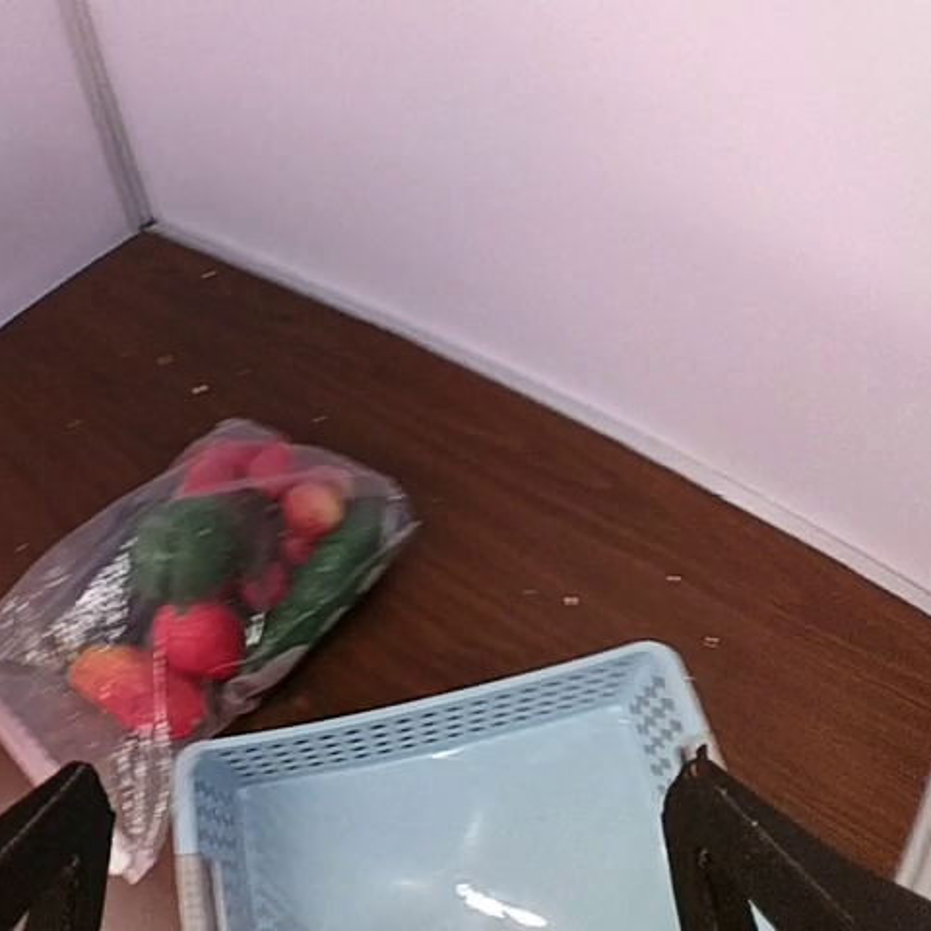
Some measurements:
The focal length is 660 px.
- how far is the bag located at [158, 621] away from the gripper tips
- My estimate: 34.4 centimeters.
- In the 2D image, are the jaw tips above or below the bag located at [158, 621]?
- The jaw tips appear below the bag located at [158, 621] in the 2D image.
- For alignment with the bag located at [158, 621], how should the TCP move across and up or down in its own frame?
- You'd move 14.6 centimeters left and 16.8 centimeters down.
